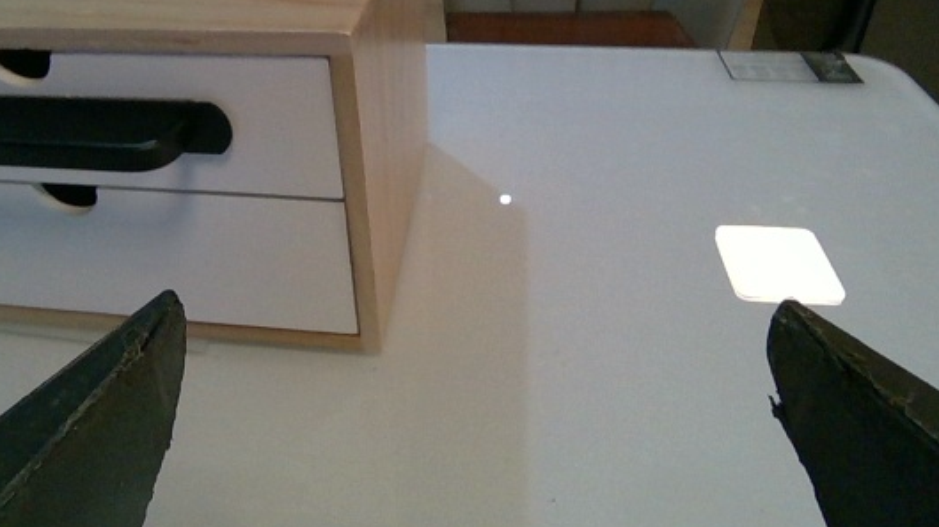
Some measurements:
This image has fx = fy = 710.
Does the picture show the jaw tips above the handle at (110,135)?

no

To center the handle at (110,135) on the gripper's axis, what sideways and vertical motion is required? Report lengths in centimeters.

15.3 left; 8.6 down

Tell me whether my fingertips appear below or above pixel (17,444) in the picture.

above

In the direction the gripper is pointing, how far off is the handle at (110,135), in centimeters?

21.8

